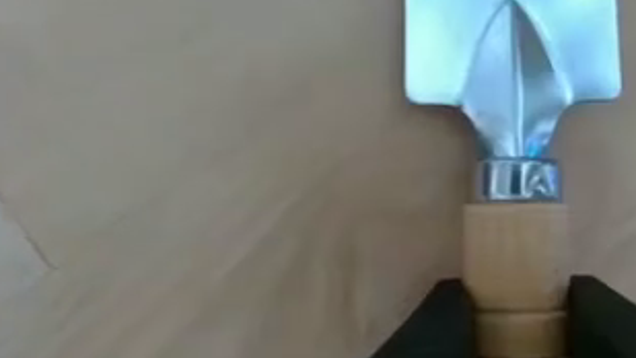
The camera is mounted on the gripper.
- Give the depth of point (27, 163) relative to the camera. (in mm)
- From the lens, point (27, 163) is about 112 mm away.
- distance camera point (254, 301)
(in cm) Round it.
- The camera is separated from point (254, 301) by 11 cm.
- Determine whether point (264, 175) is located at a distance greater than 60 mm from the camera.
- Yes
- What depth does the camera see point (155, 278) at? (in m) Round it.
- In this image, the depth of point (155, 278) is roughly 0.11 m.
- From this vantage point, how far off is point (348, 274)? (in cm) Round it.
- The z-distance from the camera to point (348, 274) is 11 cm.
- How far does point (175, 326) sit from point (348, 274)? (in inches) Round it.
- The Euclidean distance from point (348, 274) to point (175, 326) measures 1 in.
